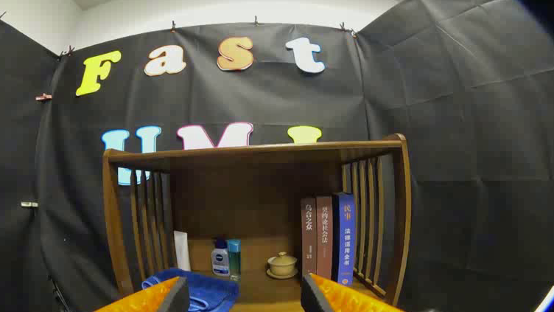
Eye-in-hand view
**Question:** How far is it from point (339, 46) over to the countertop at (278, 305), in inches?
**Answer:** 66

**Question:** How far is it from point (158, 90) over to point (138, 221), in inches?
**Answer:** 39

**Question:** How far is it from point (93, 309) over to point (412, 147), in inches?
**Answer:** 79

